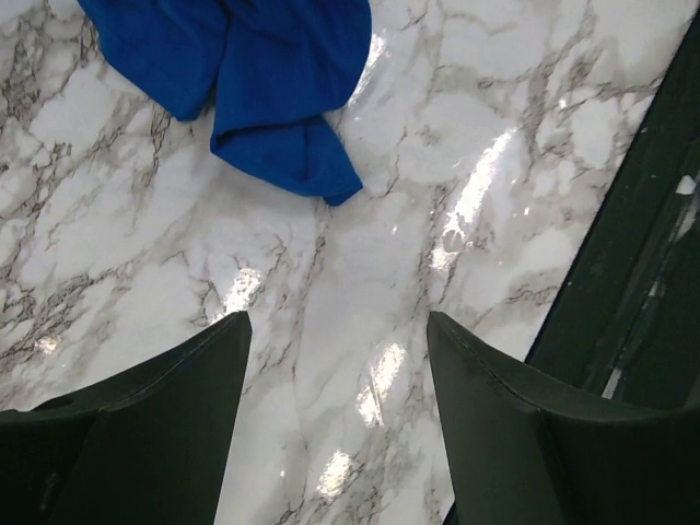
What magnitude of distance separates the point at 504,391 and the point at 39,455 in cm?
7.2

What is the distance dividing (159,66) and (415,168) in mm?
188

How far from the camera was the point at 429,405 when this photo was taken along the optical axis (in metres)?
0.303

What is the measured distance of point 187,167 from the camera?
0.293 metres

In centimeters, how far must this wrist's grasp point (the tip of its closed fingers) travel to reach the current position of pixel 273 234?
16.1

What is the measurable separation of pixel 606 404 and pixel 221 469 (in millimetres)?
99

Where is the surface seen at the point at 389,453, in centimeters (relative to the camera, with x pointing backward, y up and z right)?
(-29.8, -12.9, 2.6)

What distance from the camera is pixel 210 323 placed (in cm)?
28.8

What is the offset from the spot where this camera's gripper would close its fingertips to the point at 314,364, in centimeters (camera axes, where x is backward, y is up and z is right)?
(-14.6, -4.8, -2.0)

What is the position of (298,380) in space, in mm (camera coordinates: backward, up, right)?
(-293, -77, -38)

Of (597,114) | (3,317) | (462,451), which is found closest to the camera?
(462,451)

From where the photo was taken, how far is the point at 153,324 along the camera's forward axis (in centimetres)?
28.4

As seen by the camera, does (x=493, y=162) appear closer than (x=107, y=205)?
No

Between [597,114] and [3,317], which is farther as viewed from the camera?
[597,114]

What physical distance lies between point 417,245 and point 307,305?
0.291 ft

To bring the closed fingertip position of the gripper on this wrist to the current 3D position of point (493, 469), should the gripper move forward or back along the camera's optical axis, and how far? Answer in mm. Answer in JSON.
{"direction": "back", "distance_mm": 70}

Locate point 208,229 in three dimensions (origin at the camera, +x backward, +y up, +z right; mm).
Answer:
(-292, 26, -99)

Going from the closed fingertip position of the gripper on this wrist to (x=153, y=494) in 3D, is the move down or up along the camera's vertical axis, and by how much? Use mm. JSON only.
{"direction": "down", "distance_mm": 24}

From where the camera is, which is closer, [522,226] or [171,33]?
[171,33]

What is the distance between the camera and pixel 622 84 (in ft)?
1.092

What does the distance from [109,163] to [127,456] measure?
27.0 cm

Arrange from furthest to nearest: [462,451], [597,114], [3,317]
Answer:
[597,114] → [3,317] → [462,451]

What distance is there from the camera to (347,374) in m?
0.297

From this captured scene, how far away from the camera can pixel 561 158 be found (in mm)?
324

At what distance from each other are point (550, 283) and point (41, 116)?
0.376 metres

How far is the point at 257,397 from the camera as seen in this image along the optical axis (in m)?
0.290

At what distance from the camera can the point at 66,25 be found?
28.9 centimetres
